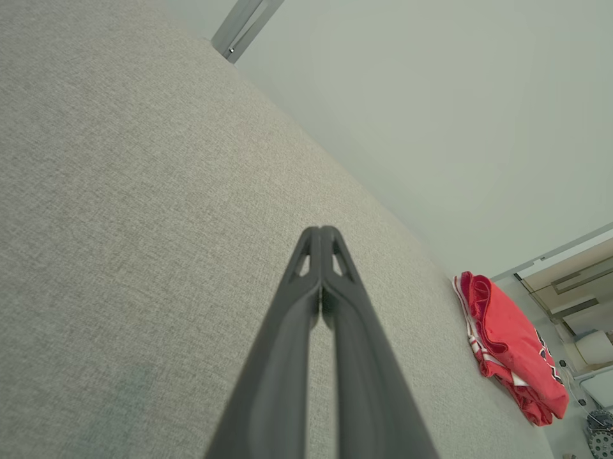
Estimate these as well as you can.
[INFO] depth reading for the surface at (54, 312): 13 centimetres
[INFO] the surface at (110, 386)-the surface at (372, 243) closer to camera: the surface at (110, 386)
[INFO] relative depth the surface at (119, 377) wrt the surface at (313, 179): -20 centimetres
